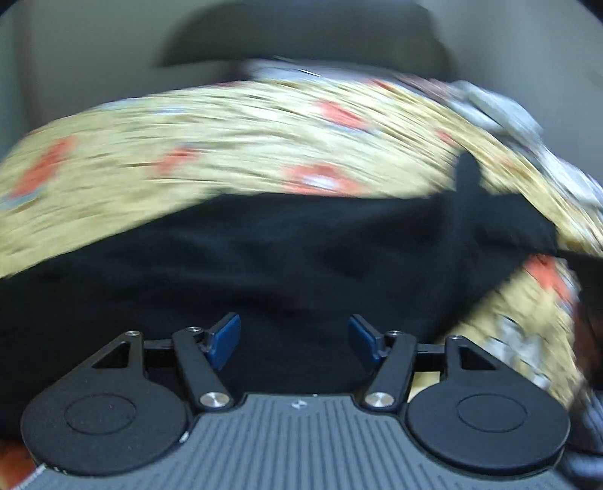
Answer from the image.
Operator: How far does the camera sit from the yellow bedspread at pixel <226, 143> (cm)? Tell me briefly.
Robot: Close to 39.6 centimeters.
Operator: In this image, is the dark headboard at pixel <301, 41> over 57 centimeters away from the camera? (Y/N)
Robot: Y.
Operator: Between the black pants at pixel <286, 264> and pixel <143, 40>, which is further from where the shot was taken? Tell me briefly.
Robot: Pixel <143, 40>.
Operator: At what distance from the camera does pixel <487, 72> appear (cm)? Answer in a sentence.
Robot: It's roughly 143.4 centimeters from the lens.
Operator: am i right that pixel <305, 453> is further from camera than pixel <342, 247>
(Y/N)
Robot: N.
